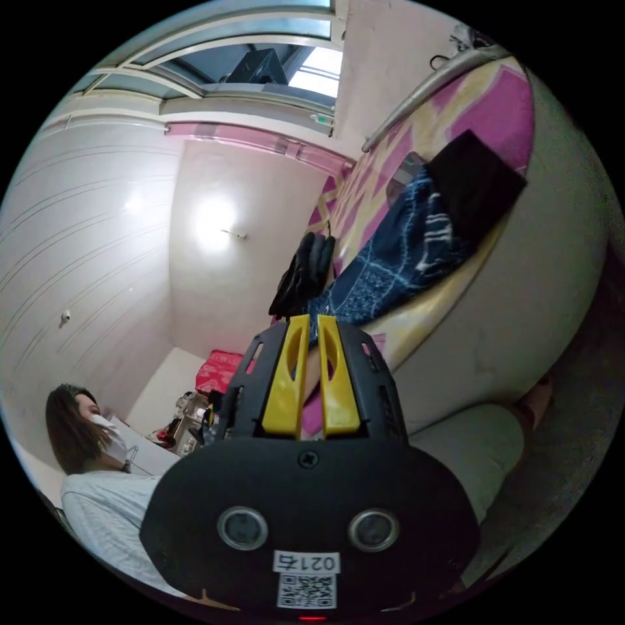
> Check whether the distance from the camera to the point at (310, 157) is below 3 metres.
Yes.
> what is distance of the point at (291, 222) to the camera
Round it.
It's roughly 2.1 metres from the lens.
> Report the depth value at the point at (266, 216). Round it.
That's 2.0 metres.
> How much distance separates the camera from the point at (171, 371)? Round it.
Depth: 3.0 metres.
